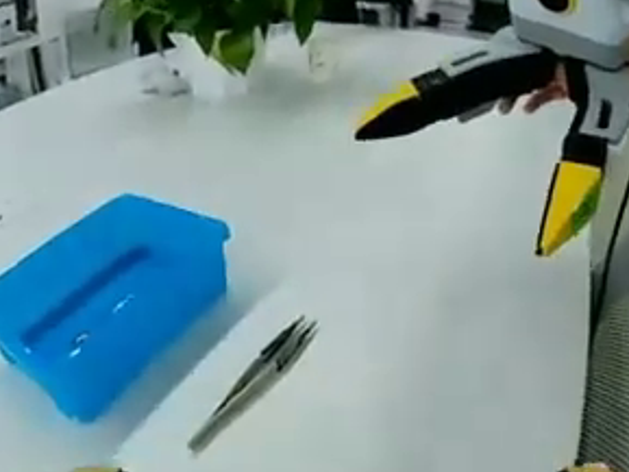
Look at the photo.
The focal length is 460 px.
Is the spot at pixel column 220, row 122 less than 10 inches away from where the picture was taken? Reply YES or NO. NO.
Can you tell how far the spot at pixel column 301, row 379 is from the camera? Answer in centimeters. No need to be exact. 27 centimeters.
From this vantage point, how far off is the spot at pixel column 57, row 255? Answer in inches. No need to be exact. 12 inches.
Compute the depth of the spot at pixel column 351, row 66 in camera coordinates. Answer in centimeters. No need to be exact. 101 centimeters.
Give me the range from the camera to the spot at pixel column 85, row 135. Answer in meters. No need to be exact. 0.67 meters.
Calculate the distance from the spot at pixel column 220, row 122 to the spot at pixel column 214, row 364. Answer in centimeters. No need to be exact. 47 centimeters.
